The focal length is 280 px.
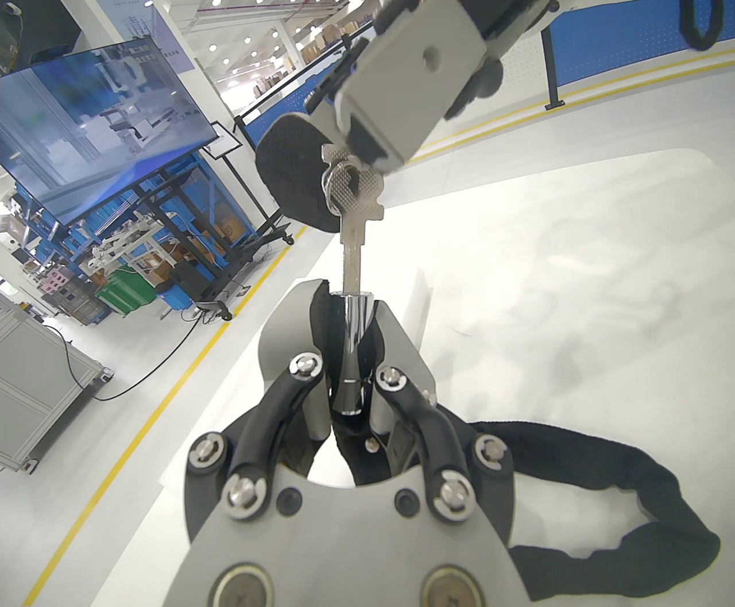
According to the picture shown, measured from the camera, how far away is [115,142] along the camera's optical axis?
1.635m

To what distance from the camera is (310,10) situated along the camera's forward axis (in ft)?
12.194

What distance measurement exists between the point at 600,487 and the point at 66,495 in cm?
242.4

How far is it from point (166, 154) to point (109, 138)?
1.132 feet

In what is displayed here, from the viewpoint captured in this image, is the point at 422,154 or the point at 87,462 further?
the point at 422,154

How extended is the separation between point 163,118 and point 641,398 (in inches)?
107.20

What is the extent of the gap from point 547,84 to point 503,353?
2872 millimetres

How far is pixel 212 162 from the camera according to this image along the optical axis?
9.024ft

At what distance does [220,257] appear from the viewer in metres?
2.688

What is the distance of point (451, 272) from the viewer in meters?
0.364

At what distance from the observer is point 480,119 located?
7.892 ft

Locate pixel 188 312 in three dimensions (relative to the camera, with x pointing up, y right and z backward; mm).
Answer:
(-39, -1551, -2584)

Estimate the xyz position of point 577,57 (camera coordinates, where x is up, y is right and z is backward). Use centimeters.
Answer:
(186.6, 168.3, -182.4)

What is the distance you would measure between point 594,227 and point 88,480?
7.778 feet

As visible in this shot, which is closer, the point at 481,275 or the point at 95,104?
the point at 481,275

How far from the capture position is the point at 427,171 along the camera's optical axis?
2.292 metres

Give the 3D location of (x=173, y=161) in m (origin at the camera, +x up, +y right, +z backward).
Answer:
(1.067, -1.295, -1.933)

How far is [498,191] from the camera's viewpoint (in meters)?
0.456

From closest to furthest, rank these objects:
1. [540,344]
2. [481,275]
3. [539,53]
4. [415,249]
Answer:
[540,344]
[481,275]
[415,249]
[539,53]

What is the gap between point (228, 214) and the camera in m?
2.910

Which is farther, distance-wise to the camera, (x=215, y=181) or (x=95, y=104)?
(x=215, y=181)

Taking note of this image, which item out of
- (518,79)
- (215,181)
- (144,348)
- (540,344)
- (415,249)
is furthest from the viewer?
(215,181)

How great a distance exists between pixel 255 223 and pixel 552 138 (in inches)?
111.87
